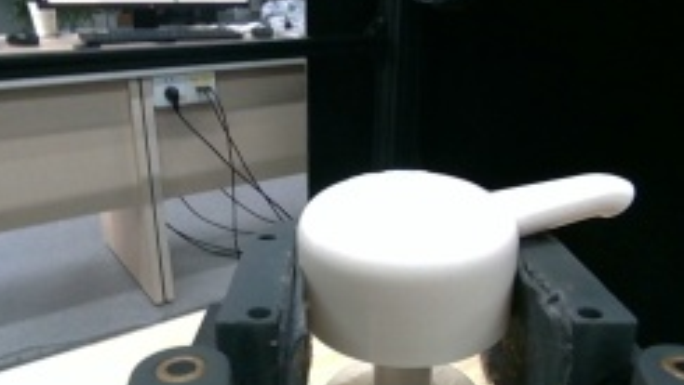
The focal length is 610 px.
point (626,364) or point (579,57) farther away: point (579,57)
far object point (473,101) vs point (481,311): point (473,101)
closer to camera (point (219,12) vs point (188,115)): point (188,115)
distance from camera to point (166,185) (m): 1.68
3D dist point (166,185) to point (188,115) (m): 0.20
